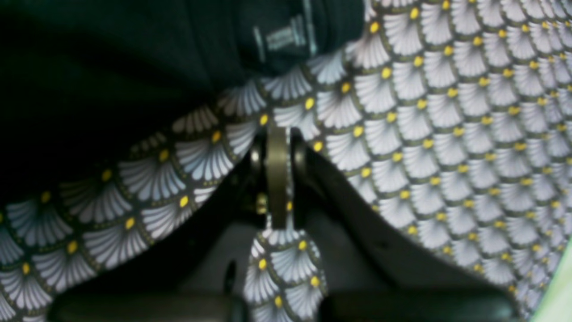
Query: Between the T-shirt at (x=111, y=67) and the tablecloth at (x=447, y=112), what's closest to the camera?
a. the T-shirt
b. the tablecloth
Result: a. the T-shirt
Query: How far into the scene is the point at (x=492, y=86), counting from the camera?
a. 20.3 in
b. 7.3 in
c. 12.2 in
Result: b. 7.3 in
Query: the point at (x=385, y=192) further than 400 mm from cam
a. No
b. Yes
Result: a. No
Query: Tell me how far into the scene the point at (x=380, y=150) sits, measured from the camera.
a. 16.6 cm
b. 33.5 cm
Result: a. 16.6 cm
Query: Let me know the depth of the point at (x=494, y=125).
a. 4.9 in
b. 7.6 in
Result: b. 7.6 in
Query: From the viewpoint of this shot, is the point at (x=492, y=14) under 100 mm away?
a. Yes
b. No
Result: b. No
